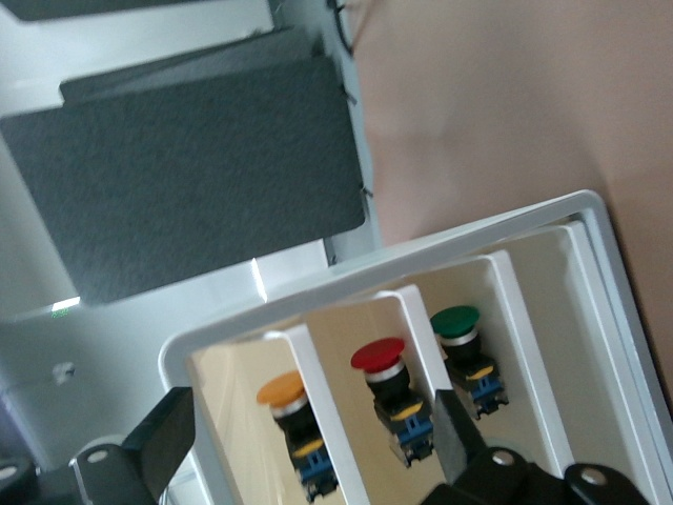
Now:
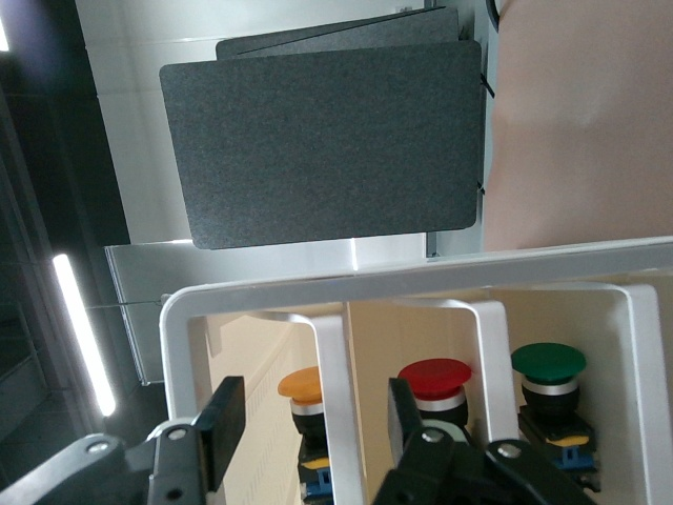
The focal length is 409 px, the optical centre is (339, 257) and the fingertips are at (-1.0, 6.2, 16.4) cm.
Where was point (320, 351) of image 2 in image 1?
[297, 355]
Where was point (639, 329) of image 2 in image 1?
[504, 282]
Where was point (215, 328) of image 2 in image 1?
[197, 363]
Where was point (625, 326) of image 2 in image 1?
[495, 282]
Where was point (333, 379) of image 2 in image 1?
[312, 374]
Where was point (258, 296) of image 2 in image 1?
[236, 325]
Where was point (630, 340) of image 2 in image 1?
[501, 290]
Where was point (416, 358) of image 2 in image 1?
[361, 344]
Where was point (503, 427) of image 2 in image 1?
[438, 379]
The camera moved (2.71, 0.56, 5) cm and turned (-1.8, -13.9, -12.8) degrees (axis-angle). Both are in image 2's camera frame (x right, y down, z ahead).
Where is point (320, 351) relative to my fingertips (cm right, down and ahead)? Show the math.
Match in image 1: (297, 355)
Lens distortion: small
With the camera's turn undone = (297, 355) rotated by (1.8, 13.9, 12.8) degrees = (377, 341)
Parallax in x = 377 − 320 = 57 px
Pixels from centre = 377 − 339 = 38 px
Depth = (focal length × move right − pixels from centre × move ahead) ÷ parallax = (409 × 2.71 − 38 × 5) ÷ 57 = (1108.39 − 190) ÷ 57 = 918.39 ÷ 57 = 16.1 cm
Right of the camera = (x − centre x) × depth ÷ focal length = (320 − 339) × 16.1 ÷ 409 = -0.7 cm
Down from the camera = (y − centre y) × depth ÷ focal length = (351 − 257) × 16.1 ÷ 409 = 3.7 cm
Offset = (right, down, depth) − fingertips = (-0.7, 3.7, 16.1) − (-1.0, 6.2, 16.4) = (0.3, -2.5, -0.3) cm
If I closed now, would that point be between the fingertips? no
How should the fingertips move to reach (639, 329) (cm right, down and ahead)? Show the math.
Match in image 1: (504, 282)
Lens distortion: small, but the shift is too small to rely on once the turn is undone
Depth by eye ≈ 17.4 cm
Right of the camera = (x − centre x) × depth ÷ focal length = (639 − 339) × 17.4 ÷ 409 = 12.8 cm
Down from the camera = (y − centre y) × depth ÷ focal length = (329 − 257) × 17.4 ÷ 409 = 3.1 cm
Offset = (right, down, depth) − fingertips = (12.8, 3.1, 17.4) − (-1.0, 6.2, 16.4) = (13.8, -3.1, 1.0) cm
If I closed now, would that point be between the fingertips? no
